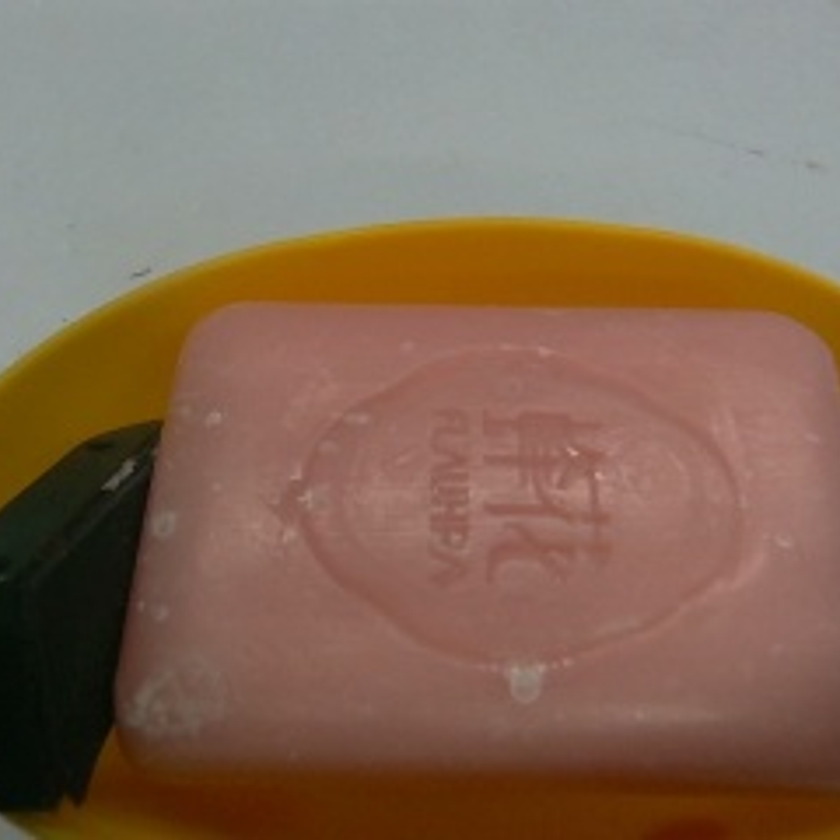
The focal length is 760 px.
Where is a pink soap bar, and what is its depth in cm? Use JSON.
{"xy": [512, 561], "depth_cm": 7.1}
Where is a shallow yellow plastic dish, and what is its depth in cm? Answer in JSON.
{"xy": [89, 383], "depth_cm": 8.3}
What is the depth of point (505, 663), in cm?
6.7
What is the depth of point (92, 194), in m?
0.169
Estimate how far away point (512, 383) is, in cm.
8.0
